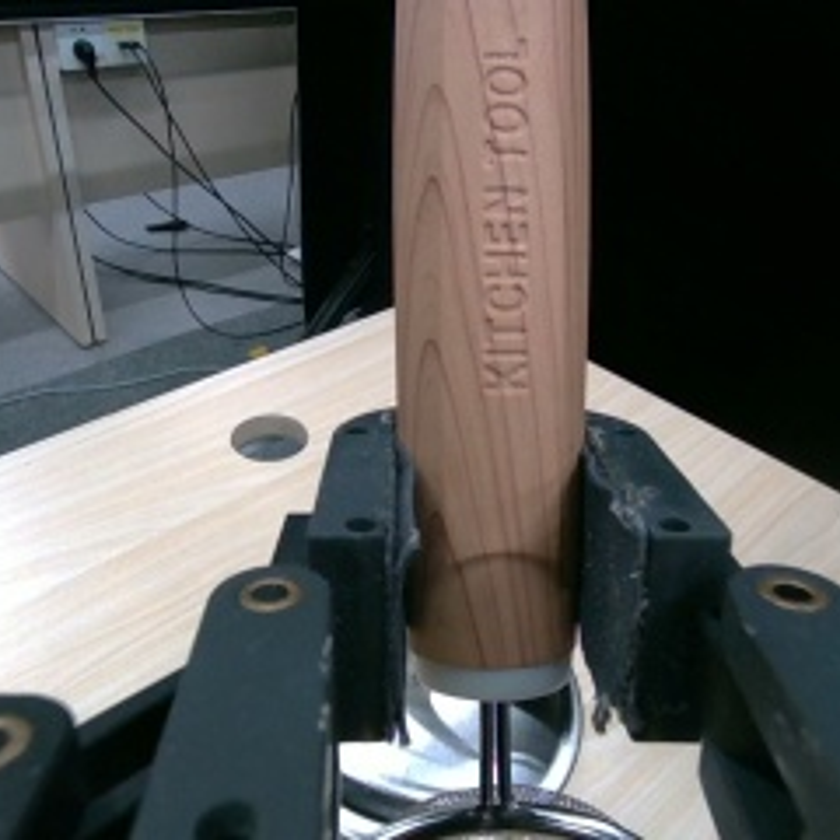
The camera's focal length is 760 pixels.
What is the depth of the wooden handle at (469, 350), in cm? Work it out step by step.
Actual span ≈ 2.3 cm
Opposite edges: (400, 350), (586, 350)
Span in the image = 586 − 400 = 186 px
Depth = focal length × actual span ÷ span in the image = 760 × 2.3 ÷ 186 = 9.4 cm
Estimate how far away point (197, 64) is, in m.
1.55
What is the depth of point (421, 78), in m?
0.09
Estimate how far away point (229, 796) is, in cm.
5.0
